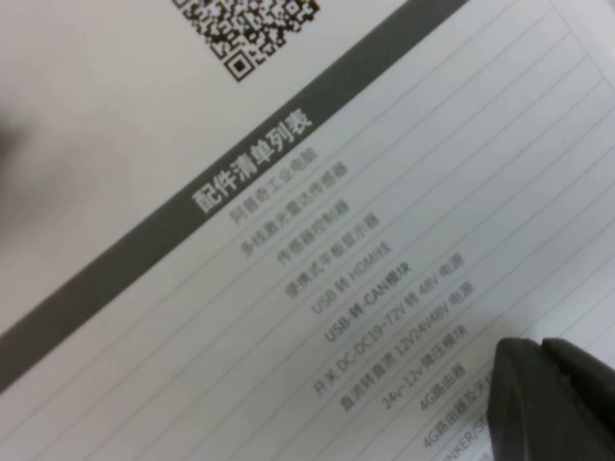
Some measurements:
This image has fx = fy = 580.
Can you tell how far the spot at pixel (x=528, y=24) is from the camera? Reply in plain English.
The spot at pixel (x=528, y=24) has a depth from the camera of 12.8 cm.

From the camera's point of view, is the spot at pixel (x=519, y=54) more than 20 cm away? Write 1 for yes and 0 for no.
0

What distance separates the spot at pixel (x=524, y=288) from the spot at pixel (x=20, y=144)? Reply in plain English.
Straight-line distance, the spot at pixel (x=524, y=288) to the spot at pixel (x=20, y=144): 10.5 cm.

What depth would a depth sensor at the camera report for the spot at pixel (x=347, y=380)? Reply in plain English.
The distance between the camera and the spot at pixel (x=347, y=380) comes out to 11.7 cm.

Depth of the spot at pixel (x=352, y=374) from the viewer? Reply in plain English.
Judging by eye, the spot at pixel (x=352, y=374) is 11.7 cm from the camera.

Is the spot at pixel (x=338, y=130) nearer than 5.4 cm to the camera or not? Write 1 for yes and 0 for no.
0

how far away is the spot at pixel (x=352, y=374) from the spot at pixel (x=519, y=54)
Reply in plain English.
The Euclidean distance from the spot at pixel (x=519, y=54) to the spot at pixel (x=352, y=374) measures 7.8 cm.

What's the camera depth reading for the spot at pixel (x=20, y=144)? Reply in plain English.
From the lens, the spot at pixel (x=20, y=144) is about 10.8 cm away.

